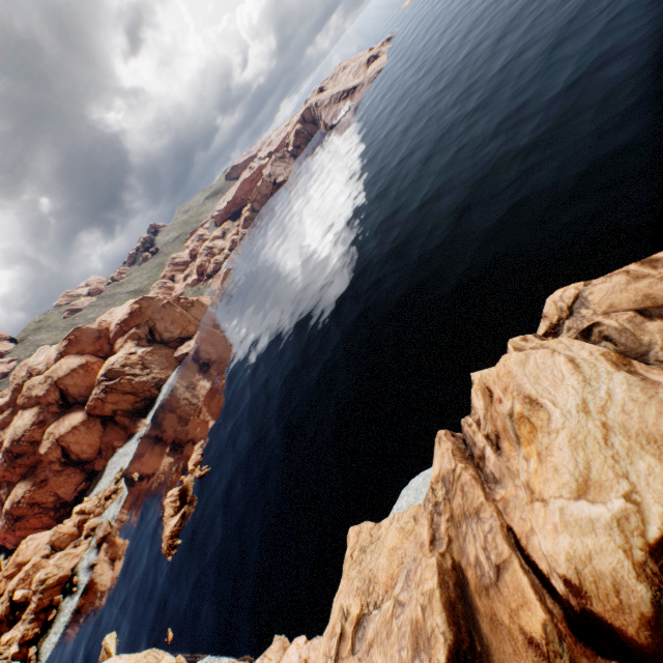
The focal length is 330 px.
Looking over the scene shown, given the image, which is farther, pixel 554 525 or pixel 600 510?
pixel 554 525

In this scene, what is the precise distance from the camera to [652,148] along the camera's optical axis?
26.3m

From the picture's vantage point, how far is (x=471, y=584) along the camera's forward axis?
29.0ft

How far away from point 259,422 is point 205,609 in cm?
2077

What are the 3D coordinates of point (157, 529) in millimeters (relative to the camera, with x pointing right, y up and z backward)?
(-27333, -31250, -52219)

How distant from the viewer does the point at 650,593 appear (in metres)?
5.26

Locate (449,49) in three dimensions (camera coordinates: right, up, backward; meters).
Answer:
(27.44, 65.89, -77.38)

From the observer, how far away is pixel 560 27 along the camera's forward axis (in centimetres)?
4631

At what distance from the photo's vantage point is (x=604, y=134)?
30578mm

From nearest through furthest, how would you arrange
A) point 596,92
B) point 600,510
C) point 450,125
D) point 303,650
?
1. point 600,510
2. point 303,650
3. point 596,92
4. point 450,125

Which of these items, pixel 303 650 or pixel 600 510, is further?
pixel 303 650

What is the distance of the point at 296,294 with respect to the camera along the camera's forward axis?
63250 mm

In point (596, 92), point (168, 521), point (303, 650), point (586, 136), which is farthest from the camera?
point (168, 521)

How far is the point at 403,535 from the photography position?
2086 cm

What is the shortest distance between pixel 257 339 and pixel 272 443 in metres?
27.7

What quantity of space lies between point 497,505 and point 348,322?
3626cm

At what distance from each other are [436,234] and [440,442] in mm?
32715

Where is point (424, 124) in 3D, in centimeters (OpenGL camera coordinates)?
(1770, 3945, -6328)

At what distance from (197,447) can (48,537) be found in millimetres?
41804

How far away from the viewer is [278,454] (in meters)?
40.2

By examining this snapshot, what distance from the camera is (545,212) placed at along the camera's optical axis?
100 ft

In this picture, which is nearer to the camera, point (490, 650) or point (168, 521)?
point (490, 650)

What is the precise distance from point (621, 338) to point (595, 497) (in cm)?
539
